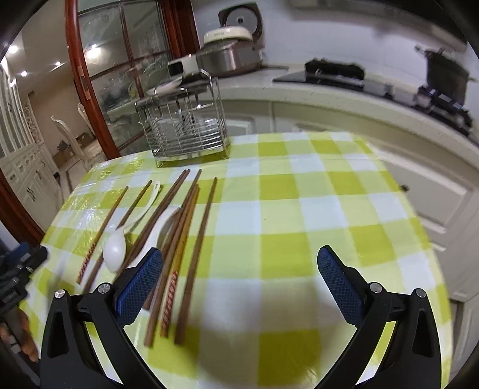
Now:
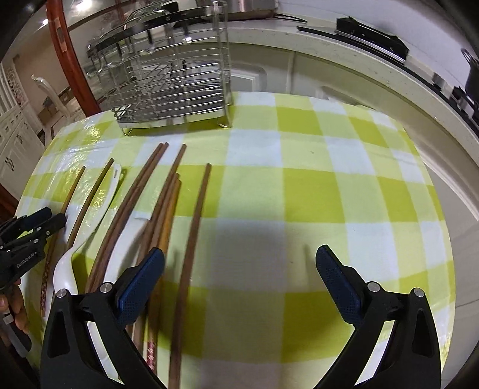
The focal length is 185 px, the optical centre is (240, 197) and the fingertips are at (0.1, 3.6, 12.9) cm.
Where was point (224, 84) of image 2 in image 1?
[222, 131]
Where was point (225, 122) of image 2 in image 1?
[225, 155]
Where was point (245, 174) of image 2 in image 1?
[237, 181]
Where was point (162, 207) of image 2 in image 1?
[188, 200]
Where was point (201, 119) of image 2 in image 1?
[209, 153]
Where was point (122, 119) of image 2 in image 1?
[158, 154]
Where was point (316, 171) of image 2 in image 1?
[281, 174]
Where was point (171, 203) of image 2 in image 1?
[194, 198]
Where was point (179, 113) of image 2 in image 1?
[196, 150]
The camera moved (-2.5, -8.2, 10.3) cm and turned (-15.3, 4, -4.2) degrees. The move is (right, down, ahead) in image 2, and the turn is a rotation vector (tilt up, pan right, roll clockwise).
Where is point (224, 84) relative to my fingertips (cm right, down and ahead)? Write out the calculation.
In image 1: (222, 131)
Lens distortion: too large to triangulate
Depth: about 16.6 cm
Right of the camera: about -1.7 cm
Down from the camera: about -11.8 cm
Offset = (right, down, depth) - fingertips = (-1.7, -11.8, 16.6) - (0.1, 3.6, 12.9) = (-1.8, -15.4, 3.7) cm
Is that point where the fingertips would close? no
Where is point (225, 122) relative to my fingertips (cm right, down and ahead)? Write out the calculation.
In image 1: (225, 155)
Lens distortion: too large to triangulate
Depth: about 20.7 cm
Right of the camera: about -1.8 cm
Down from the camera: about -9.0 cm
Offset = (right, down, depth) - fingertips = (-1.8, -9.0, 20.7) - (0.1, 3.6, 12.9) = (-1.9, -12.6, 7.8) cm
Is that point where the fingertips would close? no
